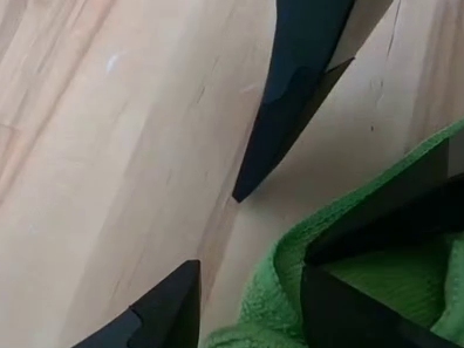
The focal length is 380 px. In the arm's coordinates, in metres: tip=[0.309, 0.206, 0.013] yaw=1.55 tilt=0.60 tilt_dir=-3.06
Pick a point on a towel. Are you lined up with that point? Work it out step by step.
Towel: pixel (251, 341)
Going straight down, the gripper lands at: (251, 279)
Gap right in the image: about -0.001 m
Gap up in the image: about -0.018 m
Image right, in the arm's axes = (cos(yaw), sin(yaw)) = (cos(1.55), sin(1.55)) = (0.021, 1.000)
Image up, in the arm's axes = (-sin(yaw), cos(yaw)) = (-1.000, 0.021)
Move = gap right * image right + gap up * image up = -0.001 * (0.021, 1.000) + (-0.018) * (-1.000, 0.021) = (0.018, -0.001) m
Goal = tip + move = (0.309, 0.206) + (0.018, -0.001) = (0.327, 0.205) m
Length of the move = sqrt(0.018^2 + (-0.001)^2) = 0.018 m
Lined up (within 0.02 m)? 0.018 < 0.02, so yes
